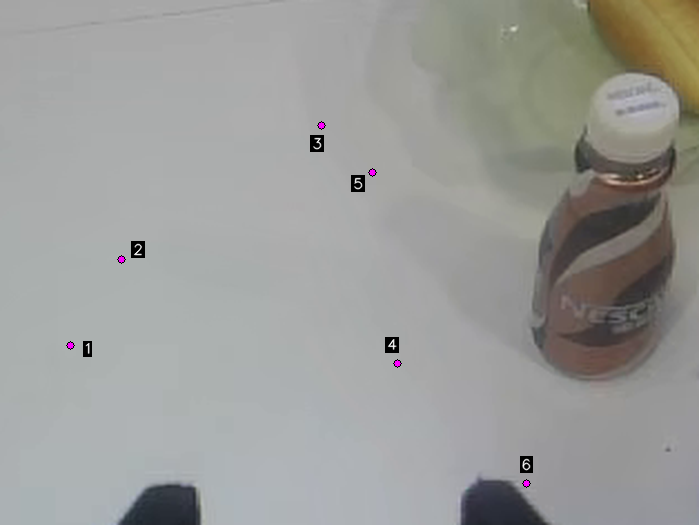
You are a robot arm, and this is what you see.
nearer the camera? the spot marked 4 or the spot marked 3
spot marked 4
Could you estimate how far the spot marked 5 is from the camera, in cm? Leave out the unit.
60.6
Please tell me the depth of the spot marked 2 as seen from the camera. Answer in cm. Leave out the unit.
58.5
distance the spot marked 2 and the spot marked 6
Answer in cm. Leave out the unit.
24.4
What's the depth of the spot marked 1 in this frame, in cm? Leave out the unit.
55.7
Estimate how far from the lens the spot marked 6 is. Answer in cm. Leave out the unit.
49.4
